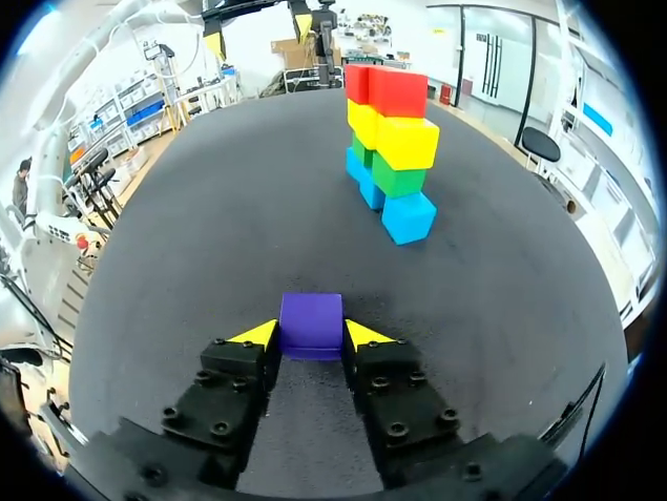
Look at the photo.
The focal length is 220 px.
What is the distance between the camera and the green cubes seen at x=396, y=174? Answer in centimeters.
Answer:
13.9cm
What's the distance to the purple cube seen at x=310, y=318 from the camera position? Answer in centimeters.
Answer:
9.6cm
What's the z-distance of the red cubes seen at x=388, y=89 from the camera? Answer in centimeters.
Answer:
10.1cm
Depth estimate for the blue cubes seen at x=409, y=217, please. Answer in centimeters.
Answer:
14.7cm
